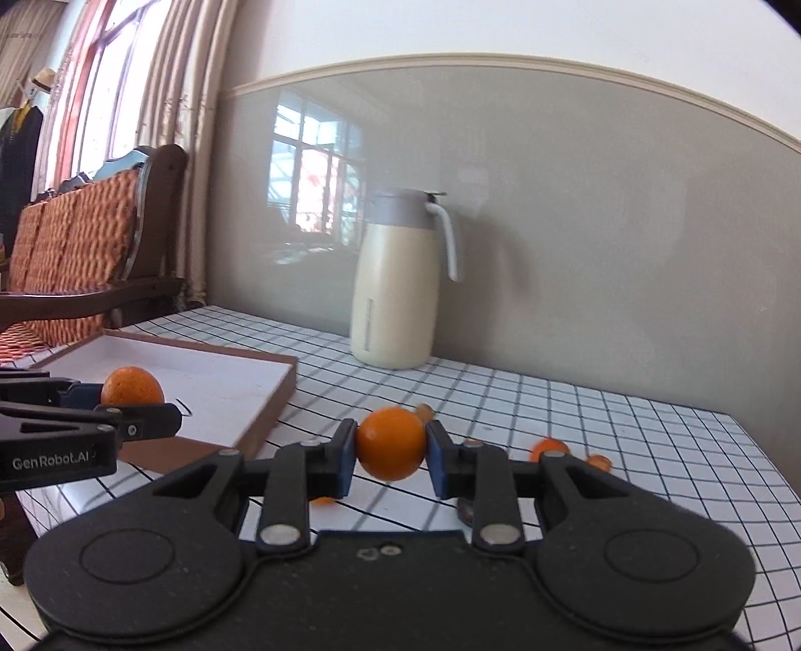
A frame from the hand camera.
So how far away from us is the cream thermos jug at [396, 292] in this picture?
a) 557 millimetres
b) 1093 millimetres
a)

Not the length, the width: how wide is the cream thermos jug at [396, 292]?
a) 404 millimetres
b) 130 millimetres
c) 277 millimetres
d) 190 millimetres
b)

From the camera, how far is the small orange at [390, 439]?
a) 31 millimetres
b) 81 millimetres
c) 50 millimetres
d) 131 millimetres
d)

